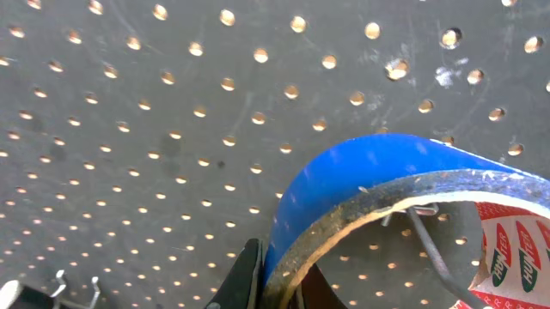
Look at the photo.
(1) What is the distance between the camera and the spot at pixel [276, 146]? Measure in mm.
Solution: 136 mm
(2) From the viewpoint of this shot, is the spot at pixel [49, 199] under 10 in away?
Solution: Yes
